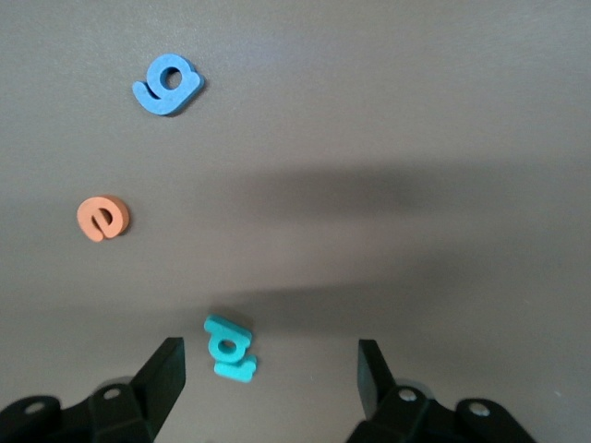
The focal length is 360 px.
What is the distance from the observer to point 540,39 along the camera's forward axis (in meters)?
0.19

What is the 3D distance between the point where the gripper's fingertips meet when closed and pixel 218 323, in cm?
7.1

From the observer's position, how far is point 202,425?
253mm

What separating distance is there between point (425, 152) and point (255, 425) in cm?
21.8

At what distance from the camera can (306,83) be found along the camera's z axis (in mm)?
194

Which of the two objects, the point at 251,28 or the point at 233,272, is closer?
the point at 251,28

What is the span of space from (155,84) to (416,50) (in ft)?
0.46

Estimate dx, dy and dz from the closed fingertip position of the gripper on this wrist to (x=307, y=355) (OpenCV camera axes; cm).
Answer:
(1.7, 3.0, 7.6)

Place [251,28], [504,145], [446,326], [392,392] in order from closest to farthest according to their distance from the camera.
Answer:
[392,392] → [251,28] → [504,145] → [446,326]

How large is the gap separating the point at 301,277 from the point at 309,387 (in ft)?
0.27

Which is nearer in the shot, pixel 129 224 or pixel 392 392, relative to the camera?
pixel 392 392

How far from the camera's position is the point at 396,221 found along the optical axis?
21.7 centimetres

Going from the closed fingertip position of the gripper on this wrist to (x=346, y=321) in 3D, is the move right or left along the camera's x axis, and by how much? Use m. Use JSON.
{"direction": "right", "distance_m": 0.043}

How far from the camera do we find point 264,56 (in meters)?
0.19

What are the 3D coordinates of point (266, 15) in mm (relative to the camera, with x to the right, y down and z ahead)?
(-16, -108, 184)

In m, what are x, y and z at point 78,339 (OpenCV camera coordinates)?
(-0.143, 0.076, 0.230)

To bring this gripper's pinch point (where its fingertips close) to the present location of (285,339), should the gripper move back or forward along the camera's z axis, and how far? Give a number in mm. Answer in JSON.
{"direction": "forward", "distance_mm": 72}

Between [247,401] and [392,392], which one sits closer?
[392,392]

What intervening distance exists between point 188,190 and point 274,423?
17.5cm

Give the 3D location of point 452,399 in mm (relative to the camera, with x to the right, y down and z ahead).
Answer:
(111, 126, 254)

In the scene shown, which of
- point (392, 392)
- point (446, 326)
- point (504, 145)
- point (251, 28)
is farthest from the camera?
point (446, 326)

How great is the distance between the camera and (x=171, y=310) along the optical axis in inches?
8.94

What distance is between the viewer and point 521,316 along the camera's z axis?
0.24 meters

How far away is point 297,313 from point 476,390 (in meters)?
0.14

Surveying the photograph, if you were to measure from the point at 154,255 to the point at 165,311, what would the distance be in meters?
0.04

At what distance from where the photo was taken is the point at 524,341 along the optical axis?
24.3cm

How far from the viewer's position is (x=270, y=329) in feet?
0.77
